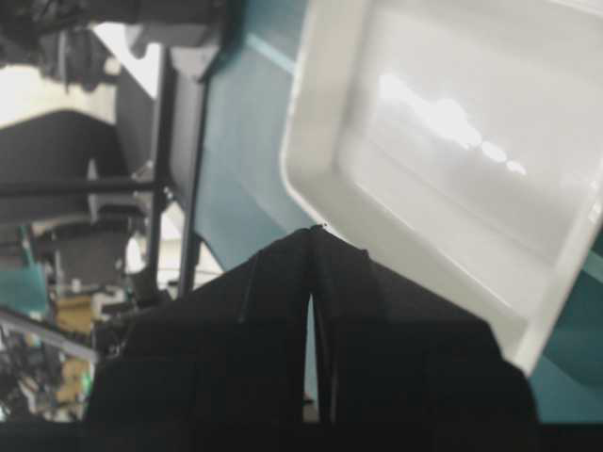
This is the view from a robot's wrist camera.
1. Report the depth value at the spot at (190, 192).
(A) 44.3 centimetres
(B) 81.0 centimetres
B
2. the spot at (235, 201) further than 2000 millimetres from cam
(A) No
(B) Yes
A
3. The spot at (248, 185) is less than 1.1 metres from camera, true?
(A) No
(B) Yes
B
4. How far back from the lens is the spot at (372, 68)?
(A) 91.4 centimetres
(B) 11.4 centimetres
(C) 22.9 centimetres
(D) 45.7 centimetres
D
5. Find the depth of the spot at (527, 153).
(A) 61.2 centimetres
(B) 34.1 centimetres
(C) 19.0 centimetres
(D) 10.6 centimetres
B
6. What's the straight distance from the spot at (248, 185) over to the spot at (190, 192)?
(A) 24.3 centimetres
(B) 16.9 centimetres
B
